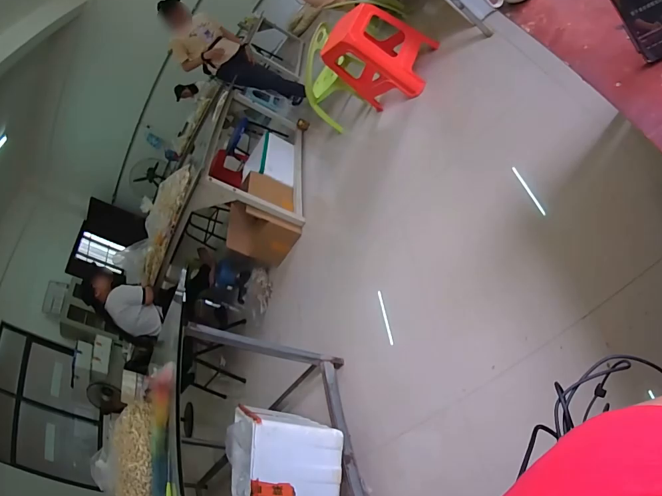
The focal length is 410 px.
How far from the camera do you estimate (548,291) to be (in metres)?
0.978

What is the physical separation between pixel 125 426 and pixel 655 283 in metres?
1.581

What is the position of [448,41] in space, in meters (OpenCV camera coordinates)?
(0.532, -1.066, 1.855)

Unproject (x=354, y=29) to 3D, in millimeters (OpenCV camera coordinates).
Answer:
(41, -1004, 1718)

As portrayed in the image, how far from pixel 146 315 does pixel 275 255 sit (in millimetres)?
959

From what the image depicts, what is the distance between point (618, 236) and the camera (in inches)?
32.31

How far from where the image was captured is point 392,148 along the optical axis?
1950 mm

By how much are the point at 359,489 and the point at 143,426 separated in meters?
0.782

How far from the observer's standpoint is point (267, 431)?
1.258 meters

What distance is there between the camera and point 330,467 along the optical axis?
129.1 centimetres

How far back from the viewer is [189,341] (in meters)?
2.459

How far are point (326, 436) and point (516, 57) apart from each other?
1.631 m

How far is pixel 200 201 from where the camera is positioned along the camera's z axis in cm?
230.1

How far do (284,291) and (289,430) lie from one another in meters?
1.250

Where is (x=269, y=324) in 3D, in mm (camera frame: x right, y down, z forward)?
(-409, 473, 2571)

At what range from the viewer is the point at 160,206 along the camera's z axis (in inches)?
110.94

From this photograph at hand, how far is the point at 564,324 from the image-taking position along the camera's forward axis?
0.901 m
